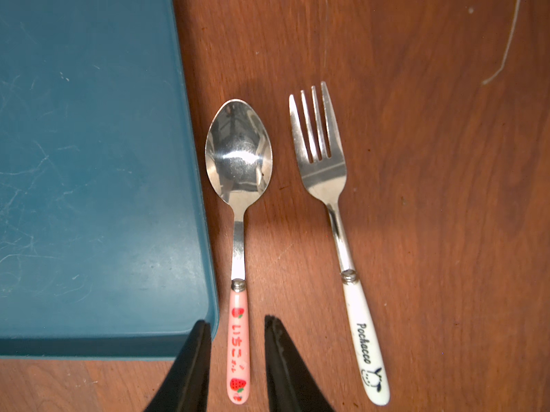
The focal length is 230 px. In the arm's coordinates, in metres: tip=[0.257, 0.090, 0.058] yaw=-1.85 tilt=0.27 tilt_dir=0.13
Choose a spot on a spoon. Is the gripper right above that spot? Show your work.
Spoon: at (238, 148)
Where the gripper would land: (249, 279)
Error right in the picture ≈ -0.007 m
Error up in the picture ≈ 0.070 m
Picture right, in the arm's axes = (cos(yaw), sin(yaw)) = (cos(-1.85), sin(-1.85)) = (-0.276, -0.961)
Picture up, in the arm's axes = (-sin(yaw), cos(yaw)) = (0.961, -0.276)
Move = error right × picture right + error up × picture up = -0.007 × (-0.276, -0.961) + 0.070 × (0.961, -0.276) = (0.069, -0.013) m
Goal = tip + move = (0.257, 0.090) + (0.069, -0.013) = (0.326, 0.077) m
Length of the move = √(0.069² + (-0.013)²) = 0.070 m
Lined up (within 0.02 m)? 0.070 ≥ 0.02, so no
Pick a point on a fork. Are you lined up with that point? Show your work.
Fork: at (323, 169)
Where the gripper would land: (249, 279)
Error right in the picture ≈ 0.037 m
Error up in the picture ≈ 0.060 m
Picture right, in the arm's axes = (cos(yaw), sin(yaw)) = (cos(-1.85), sin(-1.85)) = (-0.276, -0.961)
Picture up, in the arm's axes = (-sin(yaw), cos(yaw)) = (0.961, -0.276)
Move = error right × picture right + error up × picture up = 0.037 × (-0.276, -0.961) + 0.060 × (0.961, -0.276) = (0.047, -0.052) m
Goal = tip + move = (0.257, 0.090) + (0.047, -0.052) = (0.304, 0.038) m
Length of the move = √(0.047² + (-0.052)²) = 0.070 m
Lined up (within 0.02 m)? 0.070 ≥ 0.02, so no
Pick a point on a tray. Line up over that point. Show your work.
Tray: at (66, 258)
Where the gripper would land: (249, 279)
Error right in the picture ≈ -0.121 m
Error up in the picture ≈ 0.003 m
Picture right, in the arm's axes = (cos(yaw), sin(yaw)) = (cos(-1.85), sin(-1.85)) = (-0.276, -0.961)
Picture up, in the arm's axes = (-sin(yaw), cos(yaw)) = (0.961, -0.276)
Move = error right × picture right + error up × picture up = -0.121 × (-0.276, -0.961) + 0.003 × (0.961, -0.276) = (0.036, 0.115) m
Goal = tip + move = (0.257, 0.090) + (0.036, 0.115) = (0.293, 0.205) m
Length of the move = √(0.036² + 0.115²) = 0.121 m
Lined up before the move (within 0.02 m)? 0.121 ≥ 0.02, so no
